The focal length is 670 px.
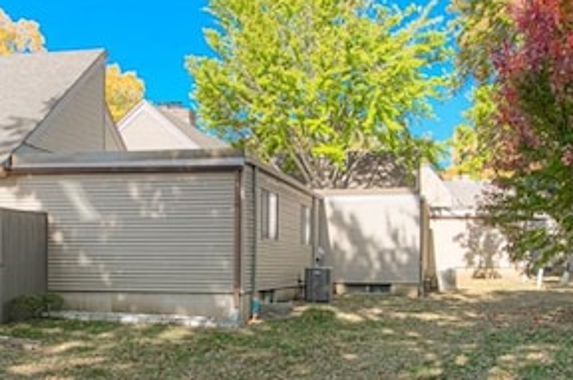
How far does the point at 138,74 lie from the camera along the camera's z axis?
131 ft

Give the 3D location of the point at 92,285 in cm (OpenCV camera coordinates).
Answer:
(-351, 176, 1219)

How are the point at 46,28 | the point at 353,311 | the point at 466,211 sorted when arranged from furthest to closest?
the point at 46,28 > the point at 466,211 > the point at 353,311

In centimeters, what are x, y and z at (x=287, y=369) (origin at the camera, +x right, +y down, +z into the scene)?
(1, 205, 748)

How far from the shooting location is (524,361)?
24.8ft

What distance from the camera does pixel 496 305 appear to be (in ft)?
48.3

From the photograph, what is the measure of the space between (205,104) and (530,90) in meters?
17.4

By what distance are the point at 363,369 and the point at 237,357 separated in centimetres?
178

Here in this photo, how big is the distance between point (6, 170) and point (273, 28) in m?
14.9

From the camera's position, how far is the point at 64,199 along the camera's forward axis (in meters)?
12.5

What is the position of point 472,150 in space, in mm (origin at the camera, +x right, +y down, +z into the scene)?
(7165, -1479, 25721)

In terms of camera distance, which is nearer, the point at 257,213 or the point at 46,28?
the point at 257,213

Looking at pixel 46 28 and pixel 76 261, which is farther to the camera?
pixel 46 28

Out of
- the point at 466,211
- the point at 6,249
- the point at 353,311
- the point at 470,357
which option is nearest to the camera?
the point at 470,357

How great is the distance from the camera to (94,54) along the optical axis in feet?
57.6

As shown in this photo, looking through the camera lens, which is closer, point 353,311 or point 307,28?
point 353,311

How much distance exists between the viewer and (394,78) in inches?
1011

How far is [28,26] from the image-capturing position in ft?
126

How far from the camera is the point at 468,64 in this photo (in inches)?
920

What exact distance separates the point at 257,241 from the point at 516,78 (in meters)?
5.48

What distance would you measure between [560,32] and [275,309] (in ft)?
23.2

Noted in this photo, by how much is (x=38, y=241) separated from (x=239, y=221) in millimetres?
3665

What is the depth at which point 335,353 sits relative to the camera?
27.8 ft
